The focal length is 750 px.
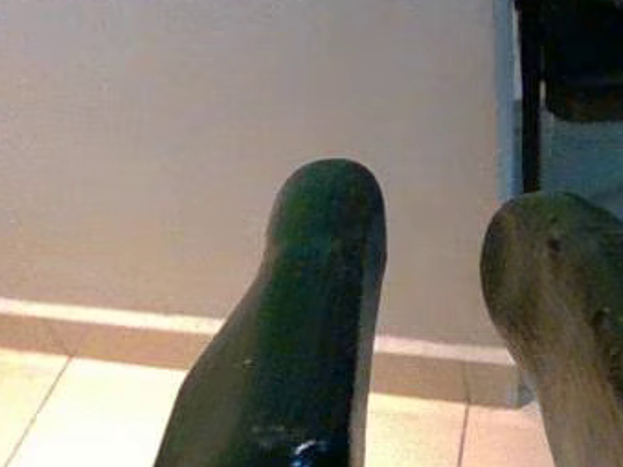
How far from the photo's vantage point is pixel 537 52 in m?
0.657

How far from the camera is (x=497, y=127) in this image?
596 mm

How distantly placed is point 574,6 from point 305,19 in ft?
1.084

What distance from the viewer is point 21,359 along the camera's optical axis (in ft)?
3.494

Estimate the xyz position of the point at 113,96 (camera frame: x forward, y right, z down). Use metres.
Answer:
(0.675, -0.175, -0.122)

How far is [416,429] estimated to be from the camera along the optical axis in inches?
34.10

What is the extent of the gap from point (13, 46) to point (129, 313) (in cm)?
39.2

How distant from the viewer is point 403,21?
0.535m

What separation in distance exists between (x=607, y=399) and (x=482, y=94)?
0.533 m

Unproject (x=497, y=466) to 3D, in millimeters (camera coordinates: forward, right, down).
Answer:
(817, 202, 251)

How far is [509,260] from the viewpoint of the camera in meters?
0.092

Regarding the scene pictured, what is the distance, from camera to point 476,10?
1.688 feet

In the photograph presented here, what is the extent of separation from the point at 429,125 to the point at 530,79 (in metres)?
0.131

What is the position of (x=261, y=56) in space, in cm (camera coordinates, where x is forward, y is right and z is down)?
(59.4, -3.9, -14.2)

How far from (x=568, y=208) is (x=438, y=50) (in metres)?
0.489

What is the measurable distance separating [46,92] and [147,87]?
10.5 centimetres

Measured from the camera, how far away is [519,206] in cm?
9.6

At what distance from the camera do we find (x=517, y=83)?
0.670 meters
